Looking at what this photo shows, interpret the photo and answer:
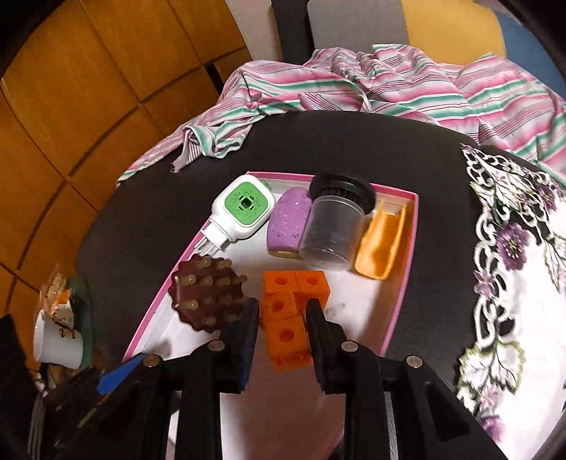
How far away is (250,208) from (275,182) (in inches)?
1.87

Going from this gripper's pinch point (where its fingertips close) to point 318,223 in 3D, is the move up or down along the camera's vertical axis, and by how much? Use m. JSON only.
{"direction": "up", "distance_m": 0.054}

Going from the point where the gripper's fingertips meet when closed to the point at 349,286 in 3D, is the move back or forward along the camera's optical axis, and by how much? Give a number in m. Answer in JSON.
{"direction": "forward", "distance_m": 0.031}

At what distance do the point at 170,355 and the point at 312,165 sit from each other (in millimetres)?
267

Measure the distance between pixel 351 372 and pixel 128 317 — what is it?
0.905 feet

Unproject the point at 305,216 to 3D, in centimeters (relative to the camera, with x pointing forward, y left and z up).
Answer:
(18.1, -2.0, 2.6)

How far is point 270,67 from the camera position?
1.385 ft

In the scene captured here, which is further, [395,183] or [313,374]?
[395,183]

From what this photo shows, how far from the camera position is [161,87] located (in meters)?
0.596

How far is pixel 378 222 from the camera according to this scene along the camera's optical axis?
0.530ft

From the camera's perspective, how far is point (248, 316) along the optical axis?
99mm

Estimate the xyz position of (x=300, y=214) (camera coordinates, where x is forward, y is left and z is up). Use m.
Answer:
(0.182, -0.016, 0.028)

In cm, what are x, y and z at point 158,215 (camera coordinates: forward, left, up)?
(32.0, 20.6, 5.3)

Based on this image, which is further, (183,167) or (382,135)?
(183,167)

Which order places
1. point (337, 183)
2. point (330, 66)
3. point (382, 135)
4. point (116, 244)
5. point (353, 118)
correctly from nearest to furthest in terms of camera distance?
point (337, 183), point (382, 135), point (353, 118), point (116, 244), point (330, 66)

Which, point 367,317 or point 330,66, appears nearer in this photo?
point 367,317

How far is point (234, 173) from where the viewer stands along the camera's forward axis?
30.3 cm

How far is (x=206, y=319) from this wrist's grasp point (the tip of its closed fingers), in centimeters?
5.7

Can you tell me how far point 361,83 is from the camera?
405 millimetres

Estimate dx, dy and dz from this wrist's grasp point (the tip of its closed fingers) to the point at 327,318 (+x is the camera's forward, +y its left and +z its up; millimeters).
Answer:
(23, -33, -16)

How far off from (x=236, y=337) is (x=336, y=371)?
42 millimetres

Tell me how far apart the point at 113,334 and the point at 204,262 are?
215 millimetres

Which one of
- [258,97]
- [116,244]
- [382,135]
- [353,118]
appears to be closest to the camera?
[382,135]

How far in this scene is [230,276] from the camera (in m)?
0.163

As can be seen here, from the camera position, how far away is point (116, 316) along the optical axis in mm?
231

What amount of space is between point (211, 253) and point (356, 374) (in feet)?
0.637

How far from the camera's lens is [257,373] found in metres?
0.144
